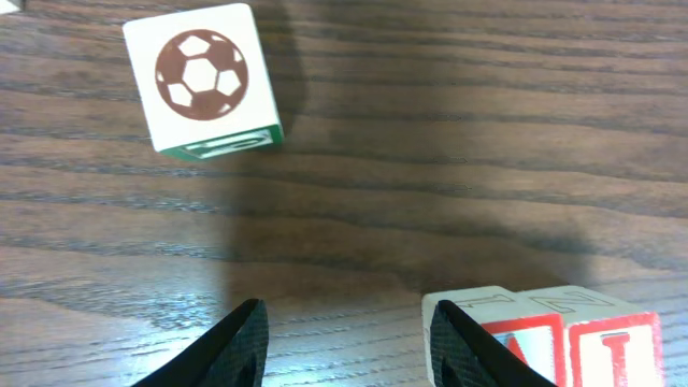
Q: State the distance between the gripper fingertips and the block at column 195, row 48. Tell me briefly.
A: approx 77 mm
